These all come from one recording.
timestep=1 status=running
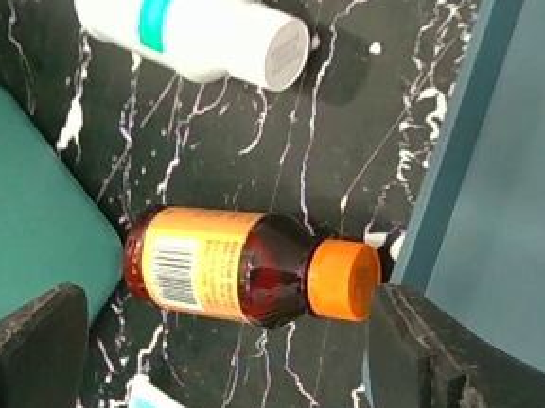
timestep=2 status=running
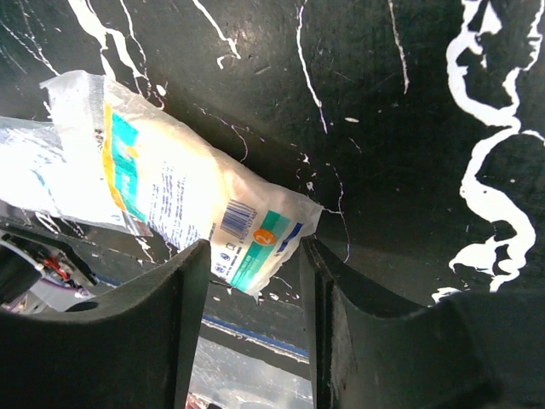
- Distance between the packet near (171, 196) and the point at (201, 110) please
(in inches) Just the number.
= 1.5
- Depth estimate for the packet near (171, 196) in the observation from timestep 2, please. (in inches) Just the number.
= 5.8
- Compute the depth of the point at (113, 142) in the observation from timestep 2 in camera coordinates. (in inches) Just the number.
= 5.5
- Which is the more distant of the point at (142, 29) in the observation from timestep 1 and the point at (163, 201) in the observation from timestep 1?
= point at (163, 201) in the observation from timestep 1
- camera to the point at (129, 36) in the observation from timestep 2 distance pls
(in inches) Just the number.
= 5.0
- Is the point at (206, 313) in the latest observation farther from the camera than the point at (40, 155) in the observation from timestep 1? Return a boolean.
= False
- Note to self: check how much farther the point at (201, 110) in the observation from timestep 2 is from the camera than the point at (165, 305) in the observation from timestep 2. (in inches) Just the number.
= 2.2
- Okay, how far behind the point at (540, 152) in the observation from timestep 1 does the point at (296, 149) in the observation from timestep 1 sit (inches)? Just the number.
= 2.1
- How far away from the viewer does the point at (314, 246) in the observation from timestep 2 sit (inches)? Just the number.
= 5.1
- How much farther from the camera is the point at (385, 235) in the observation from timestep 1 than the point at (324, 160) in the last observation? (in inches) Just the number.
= 6.4
